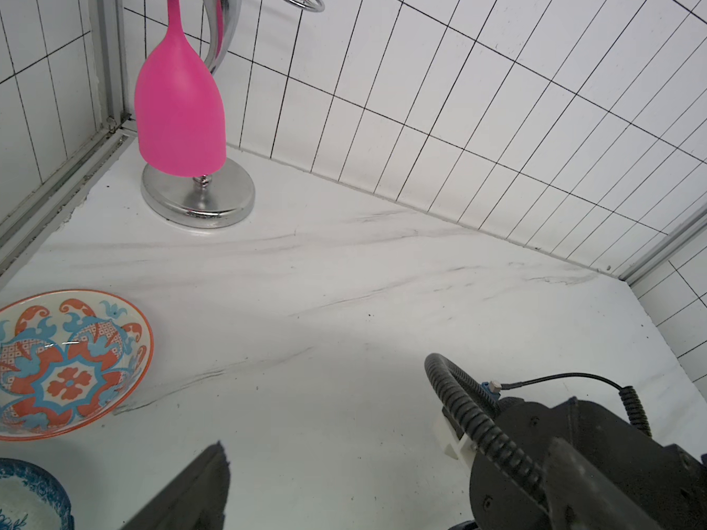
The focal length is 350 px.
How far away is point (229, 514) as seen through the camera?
0.305 metres

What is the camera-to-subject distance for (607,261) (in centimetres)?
82.9

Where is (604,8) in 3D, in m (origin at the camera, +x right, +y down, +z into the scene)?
(0.373, -0.359, 0.498)

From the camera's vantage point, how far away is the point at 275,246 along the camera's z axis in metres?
0.510

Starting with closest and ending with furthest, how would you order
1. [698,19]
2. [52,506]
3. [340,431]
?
[52,506]
[340,431]
[698,19]

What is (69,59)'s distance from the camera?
1.570 feet

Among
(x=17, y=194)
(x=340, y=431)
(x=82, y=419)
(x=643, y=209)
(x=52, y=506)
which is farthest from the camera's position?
(x=643, y=209)

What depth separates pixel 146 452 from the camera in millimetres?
313

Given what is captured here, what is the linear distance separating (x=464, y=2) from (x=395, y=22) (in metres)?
0.101

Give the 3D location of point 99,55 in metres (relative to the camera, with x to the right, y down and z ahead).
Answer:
(-0.366, -0.284, 0.526)

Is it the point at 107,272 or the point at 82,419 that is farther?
the point at 107,272

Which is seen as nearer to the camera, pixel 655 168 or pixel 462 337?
pixel 462 337

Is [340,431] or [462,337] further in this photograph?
[462,337]

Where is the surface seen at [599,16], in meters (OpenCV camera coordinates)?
(0.371, -0.352, 0.506)

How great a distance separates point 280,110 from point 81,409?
466 millimetres

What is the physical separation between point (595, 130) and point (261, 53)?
0.592 m

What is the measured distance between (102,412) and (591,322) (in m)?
0.777

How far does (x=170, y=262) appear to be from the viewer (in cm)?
43.4

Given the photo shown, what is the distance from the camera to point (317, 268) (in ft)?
1.679

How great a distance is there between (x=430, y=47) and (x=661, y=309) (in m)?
0.763

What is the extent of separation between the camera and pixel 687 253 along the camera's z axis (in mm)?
757

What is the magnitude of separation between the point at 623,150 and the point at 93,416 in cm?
85.7

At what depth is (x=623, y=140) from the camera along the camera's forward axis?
63.2cm
